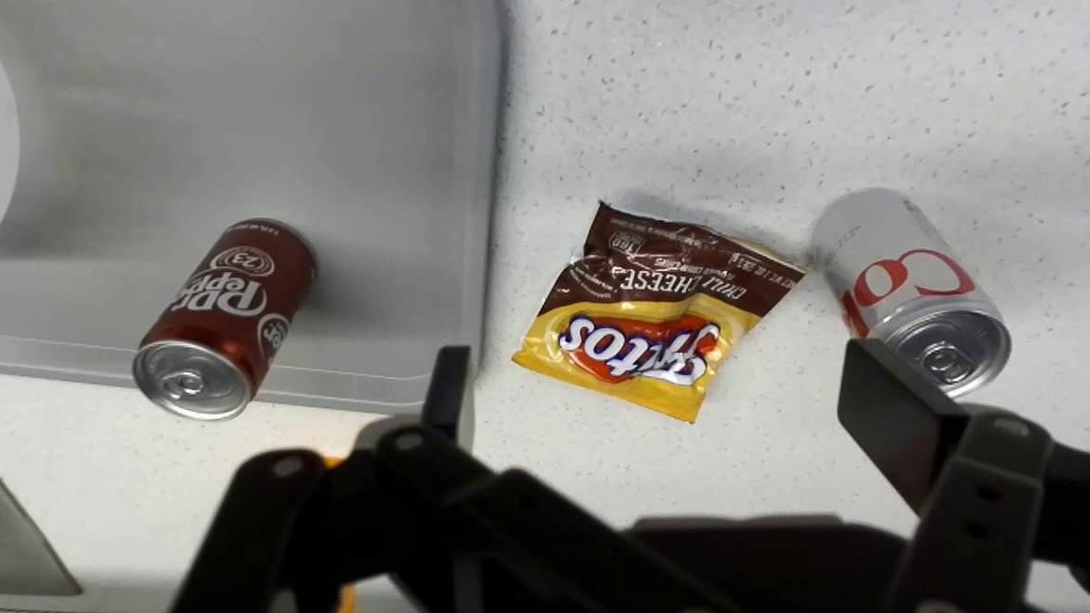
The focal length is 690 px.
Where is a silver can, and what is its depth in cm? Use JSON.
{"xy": [903, 286], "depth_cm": 29.3}
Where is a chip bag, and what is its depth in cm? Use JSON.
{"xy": [663, 308], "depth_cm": 37.5}
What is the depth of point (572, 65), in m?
0.33
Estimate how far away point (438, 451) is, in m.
0.11
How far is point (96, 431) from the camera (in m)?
0.52
